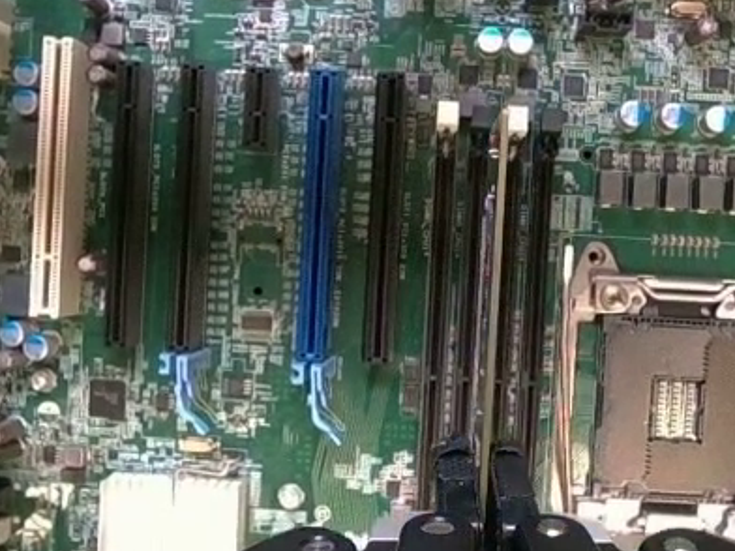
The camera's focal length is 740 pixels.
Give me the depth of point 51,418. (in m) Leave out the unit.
0.246
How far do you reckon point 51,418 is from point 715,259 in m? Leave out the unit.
0.219
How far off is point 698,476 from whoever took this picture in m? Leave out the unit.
0.226
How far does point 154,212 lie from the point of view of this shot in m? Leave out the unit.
0.241
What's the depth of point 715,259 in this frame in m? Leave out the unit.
0.225
